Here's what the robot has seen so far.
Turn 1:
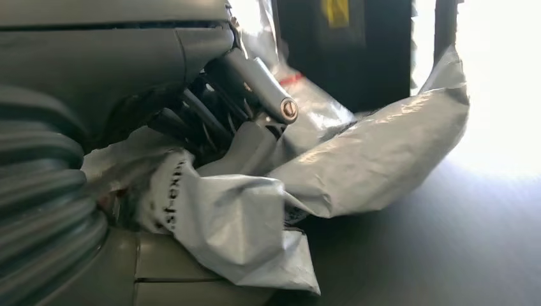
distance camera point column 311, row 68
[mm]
around 293mm
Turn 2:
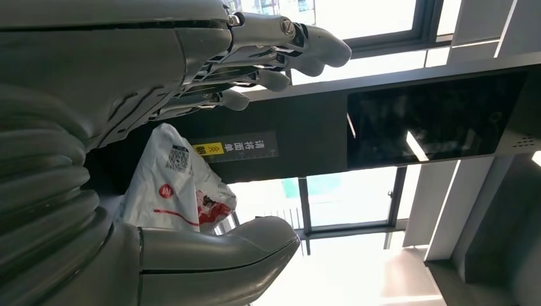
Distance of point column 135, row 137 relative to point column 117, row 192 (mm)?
around 117mm
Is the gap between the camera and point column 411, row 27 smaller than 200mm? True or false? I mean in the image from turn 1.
false
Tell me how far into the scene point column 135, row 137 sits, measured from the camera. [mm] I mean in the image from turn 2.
around 388mm
